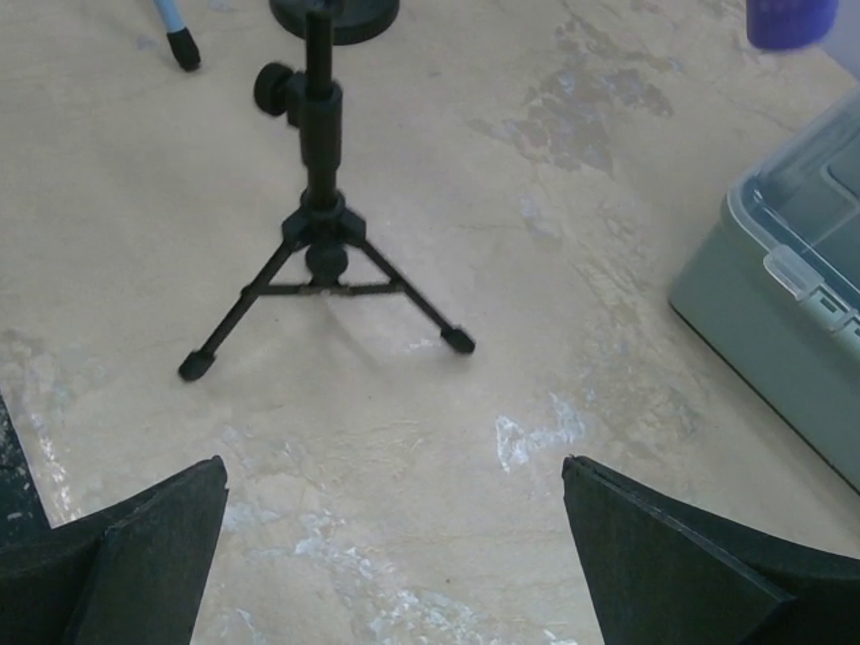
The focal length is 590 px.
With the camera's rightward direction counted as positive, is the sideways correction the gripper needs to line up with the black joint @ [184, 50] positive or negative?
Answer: negative
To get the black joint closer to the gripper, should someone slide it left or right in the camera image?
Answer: right
